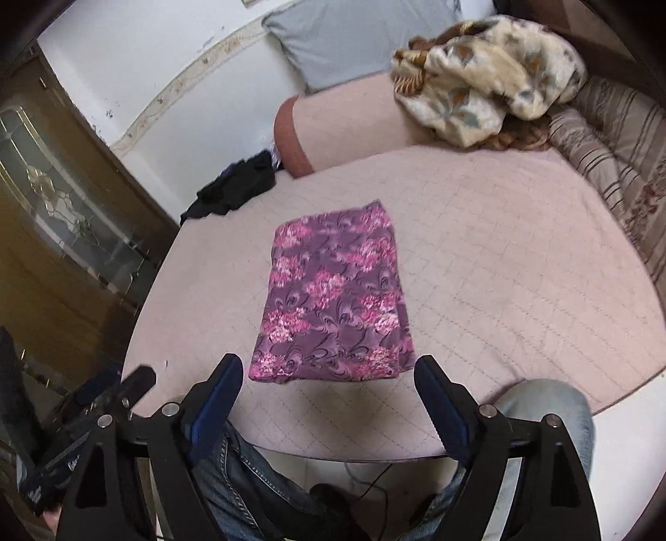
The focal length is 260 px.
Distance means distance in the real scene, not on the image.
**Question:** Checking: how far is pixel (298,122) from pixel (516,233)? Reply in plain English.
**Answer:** Around 66.8 cm, point to point.

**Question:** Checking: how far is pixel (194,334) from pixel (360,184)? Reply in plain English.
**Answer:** Around 52.2 cm, point to point.

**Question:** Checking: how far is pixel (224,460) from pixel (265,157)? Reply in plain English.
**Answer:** Around 81.4 cm, point to point.

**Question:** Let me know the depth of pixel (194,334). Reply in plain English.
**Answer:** Depth: 50.0 cm.

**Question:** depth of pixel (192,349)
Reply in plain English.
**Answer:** Close to 47.5 cm.

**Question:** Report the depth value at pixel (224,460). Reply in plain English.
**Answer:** Pixel (224,460) sits about 29.7 cm away.

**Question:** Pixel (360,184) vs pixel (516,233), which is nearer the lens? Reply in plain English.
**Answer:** The nearer one is pixel (516,233).

